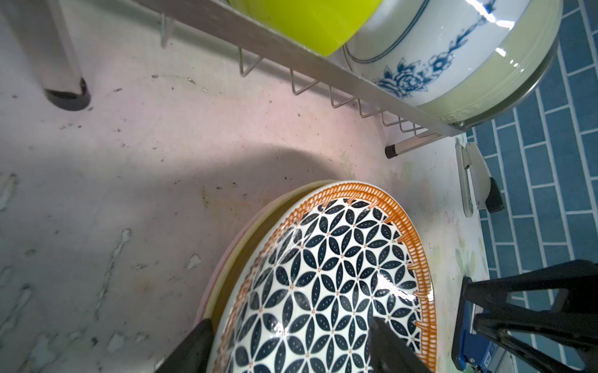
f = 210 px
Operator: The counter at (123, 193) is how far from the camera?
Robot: approximately 11.1 centimeters
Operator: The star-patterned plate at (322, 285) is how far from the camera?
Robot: approximately 16.5 centimeters
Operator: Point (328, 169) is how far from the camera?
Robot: approximately 21.9 centimeters
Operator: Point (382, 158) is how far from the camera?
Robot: approximately 29.5 centimeters
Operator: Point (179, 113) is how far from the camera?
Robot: approximately 13.7 centimeters
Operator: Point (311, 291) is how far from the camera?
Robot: approximately 15.8 centimeters
